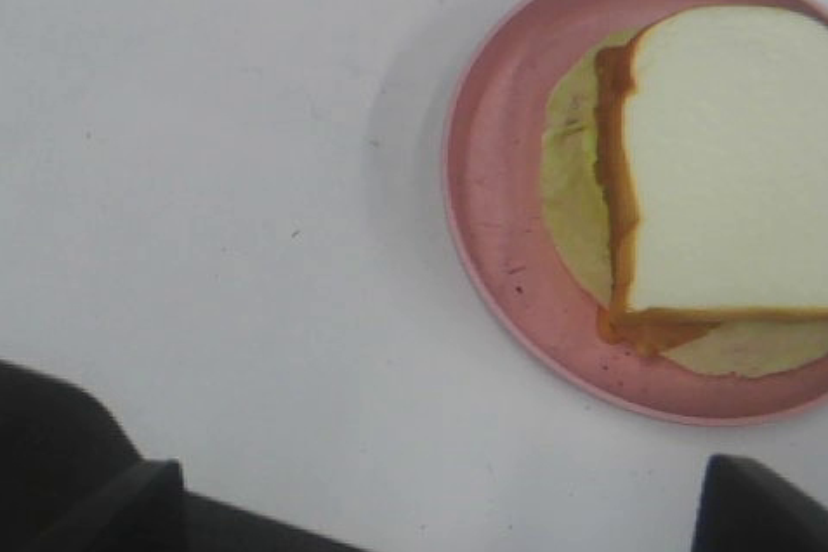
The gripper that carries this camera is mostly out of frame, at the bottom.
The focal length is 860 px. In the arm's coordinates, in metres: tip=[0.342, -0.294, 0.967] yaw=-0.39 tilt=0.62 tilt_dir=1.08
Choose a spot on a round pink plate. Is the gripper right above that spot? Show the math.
Round pink plate: pixel (518, 273)
Going straight down, the gripper lands at: (385, 518)
Error right in the image ≈ 0.055 m
Error up in the image ≈ 0.100 m
Image right, in the arm's axes = (cos(yaw), sin(yaw)) = (cos(-0.39), sin(-0.39)) = (0.925, -0.380)
Image up, in the arm's axes = (-sin(yaw), cos(yaw)) = (0.380, 0.925)
Move = error right * image right + error up * image up = 0.055 * (0.925, -0.380) + 0.100 * (0.380, 0.925) = (0.089, 0.072) m
New position = tip + move = (0.342, -0.294) + (0.089, 0.072) = (0.431, -0.222) m
Length of the move = sqrt(0.089^2 + 0.072^2) = 0.114 m
Lined up (within 0.02 m)? 0.114 >= 0.02, so no
